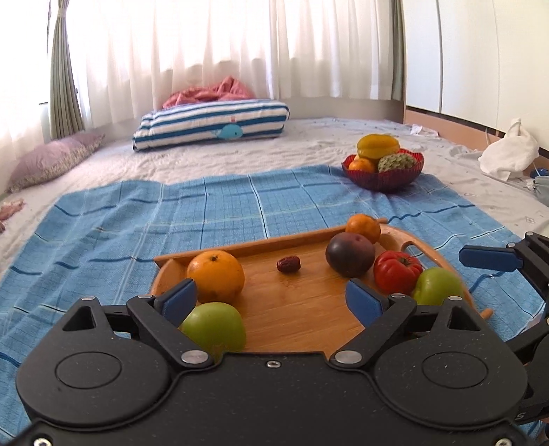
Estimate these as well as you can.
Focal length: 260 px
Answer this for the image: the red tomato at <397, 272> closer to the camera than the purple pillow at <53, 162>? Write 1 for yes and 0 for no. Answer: 1
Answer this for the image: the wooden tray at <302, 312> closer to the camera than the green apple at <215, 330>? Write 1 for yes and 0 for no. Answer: 0
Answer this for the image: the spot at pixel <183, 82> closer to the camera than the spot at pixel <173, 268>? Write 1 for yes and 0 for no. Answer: 0
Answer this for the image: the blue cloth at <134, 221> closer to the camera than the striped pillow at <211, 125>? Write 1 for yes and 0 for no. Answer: 1
